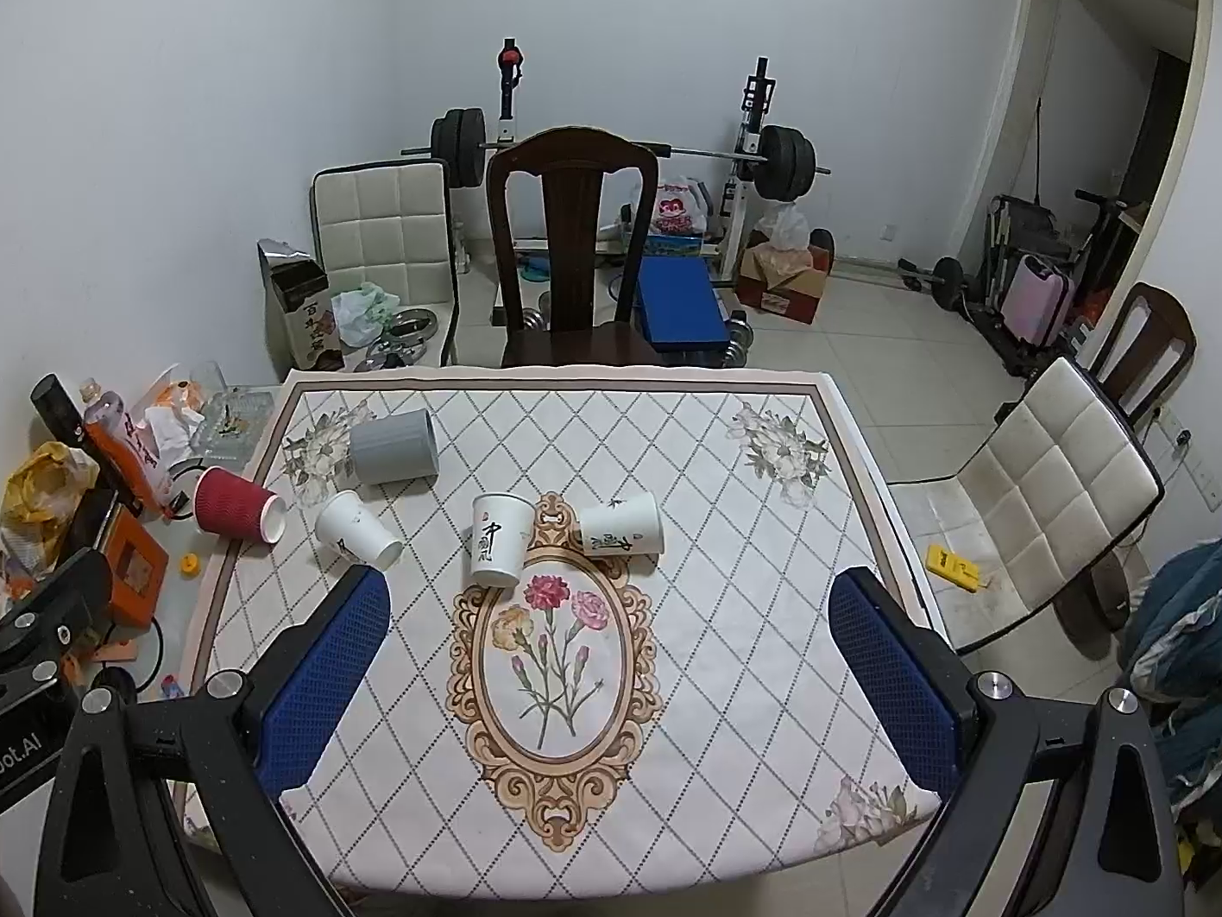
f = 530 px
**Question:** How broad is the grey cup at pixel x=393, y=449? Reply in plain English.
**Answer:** 8.0 centimeters, roughly.

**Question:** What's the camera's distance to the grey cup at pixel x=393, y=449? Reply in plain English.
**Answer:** It's roughly 61.3 centimeters from the lens.

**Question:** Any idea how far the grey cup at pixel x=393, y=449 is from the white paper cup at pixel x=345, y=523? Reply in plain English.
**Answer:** approx 11.5 centimeters

